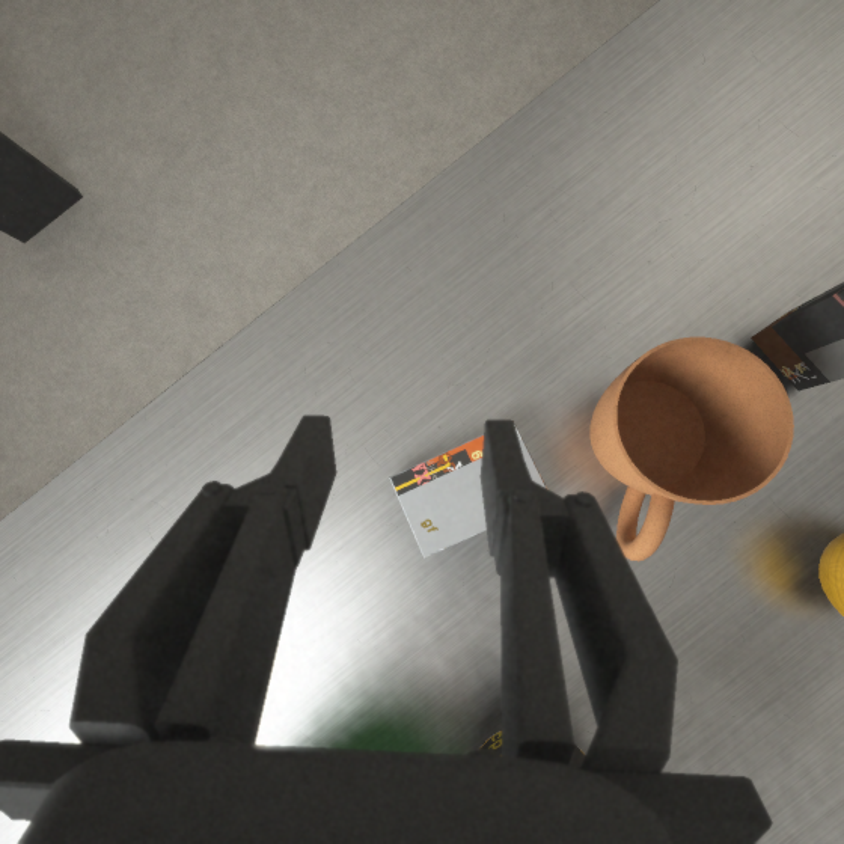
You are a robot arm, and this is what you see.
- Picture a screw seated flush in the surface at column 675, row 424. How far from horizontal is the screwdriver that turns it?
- Roughly 90°
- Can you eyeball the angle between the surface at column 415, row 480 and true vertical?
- Roughly 90°
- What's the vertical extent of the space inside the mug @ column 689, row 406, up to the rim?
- Roughly 6 centimetres
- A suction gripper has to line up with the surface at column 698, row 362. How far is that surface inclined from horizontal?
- Roughly 86°
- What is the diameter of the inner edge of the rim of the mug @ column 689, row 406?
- Roughly 7 centimetres
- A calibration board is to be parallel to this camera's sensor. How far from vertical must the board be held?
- Roughly 80°
